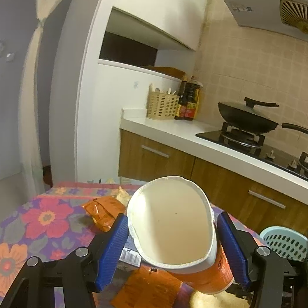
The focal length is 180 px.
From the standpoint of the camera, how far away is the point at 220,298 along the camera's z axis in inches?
7.00

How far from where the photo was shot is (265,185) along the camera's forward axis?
0.496 meters

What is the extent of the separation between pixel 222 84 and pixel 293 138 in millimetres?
582

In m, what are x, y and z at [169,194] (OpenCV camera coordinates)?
(0.011, 0.029, 0.127)

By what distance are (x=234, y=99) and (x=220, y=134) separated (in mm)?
385

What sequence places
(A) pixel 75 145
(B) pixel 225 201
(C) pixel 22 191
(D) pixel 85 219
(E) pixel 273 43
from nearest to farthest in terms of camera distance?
(D) pixel 85 219 < (B) pixel 225 201 < (A) pixel 75 145 < (E) pixel 273 43 < (C) pixel 22 191

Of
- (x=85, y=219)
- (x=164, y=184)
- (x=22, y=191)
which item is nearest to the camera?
(x=164, y=184)

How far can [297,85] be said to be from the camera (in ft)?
2.511

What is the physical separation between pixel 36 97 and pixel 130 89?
0.495 metres

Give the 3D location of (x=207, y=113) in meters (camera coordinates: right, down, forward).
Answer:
(0.361, -0.285, 1.175)

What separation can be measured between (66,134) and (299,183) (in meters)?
0.906

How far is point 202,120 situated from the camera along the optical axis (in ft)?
3.955

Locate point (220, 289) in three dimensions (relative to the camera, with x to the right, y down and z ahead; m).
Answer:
(0.062, 0.131, 0.128)

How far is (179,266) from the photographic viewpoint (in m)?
0.085

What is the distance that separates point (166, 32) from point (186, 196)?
102.1 cm

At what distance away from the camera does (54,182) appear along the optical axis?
95.4 centimetres

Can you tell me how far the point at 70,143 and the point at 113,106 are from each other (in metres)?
0.249

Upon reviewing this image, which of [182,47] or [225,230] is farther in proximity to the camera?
[182,47]

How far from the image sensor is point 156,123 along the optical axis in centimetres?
83.1

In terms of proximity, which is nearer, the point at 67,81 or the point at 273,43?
the point at 67,81

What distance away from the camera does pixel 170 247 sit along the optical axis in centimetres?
11.4

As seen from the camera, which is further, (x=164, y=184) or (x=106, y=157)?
(x=106, y=157)

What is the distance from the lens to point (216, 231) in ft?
0.332
